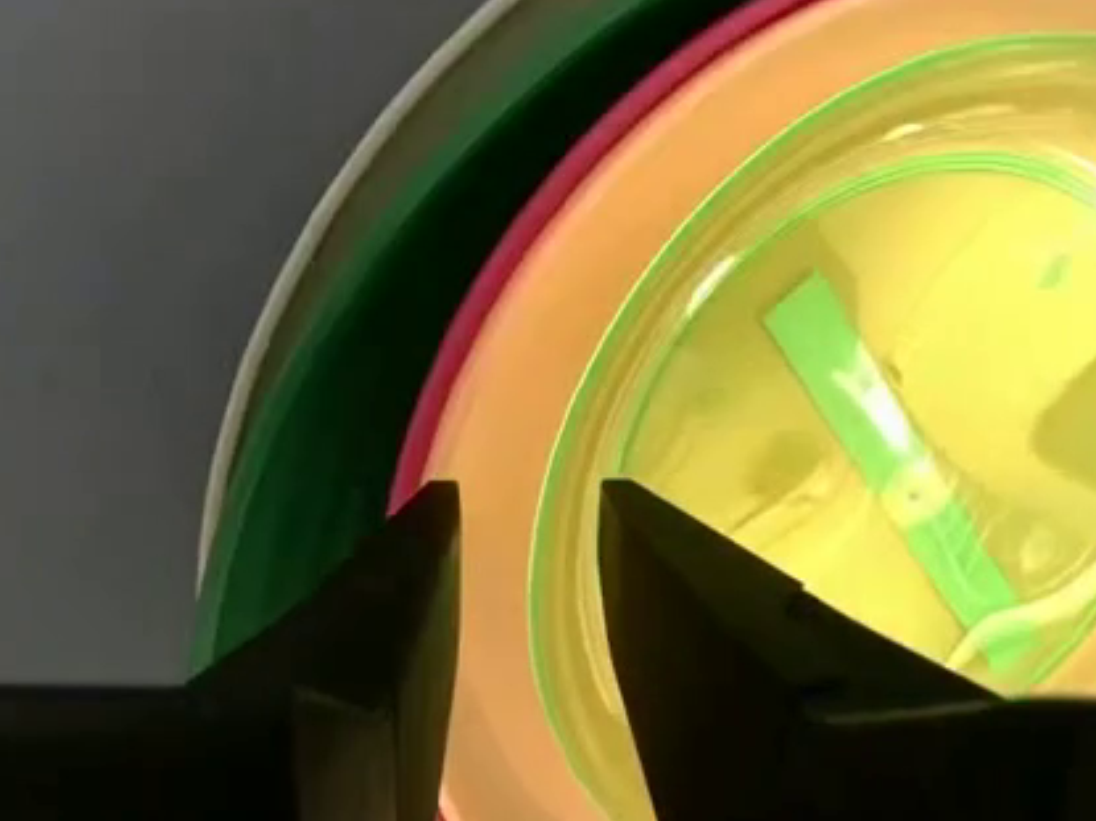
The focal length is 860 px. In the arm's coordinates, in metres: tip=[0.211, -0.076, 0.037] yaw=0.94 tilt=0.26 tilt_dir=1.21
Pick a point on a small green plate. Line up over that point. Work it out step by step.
Small green plate: pixel (886, 384)
Going straight down, the gripper lands at: (486, 463)
Error right in the picture ~ 0.076 m
Error up in the picture ~ 0.004 m
Picture right, in the arm's axes = (cos(yaw), sin(yaw)) = (cos(0.94), sin(0.94)) = (0.590, 0.808)
Picture up, in the arm's axes = (-sin(yaw), cos(yaw)) = (-0.808, 0.590)
Move = error right * picture right + error up * picture up = 0.076 * (0.590, 0.808) + 0.004 * (-0.808, 0.590) = (0.042, 0.064) m
Goal = tip + move = (0.211, -0.076) + (0.042, 0.064) = (0.253, -0.012) m
Length of the move = sqrt(0.042**2 + 0.064**2) = 0.077 m
Lined up to begin with (within 0.02 m)? 0.077 >= 0.02, so no
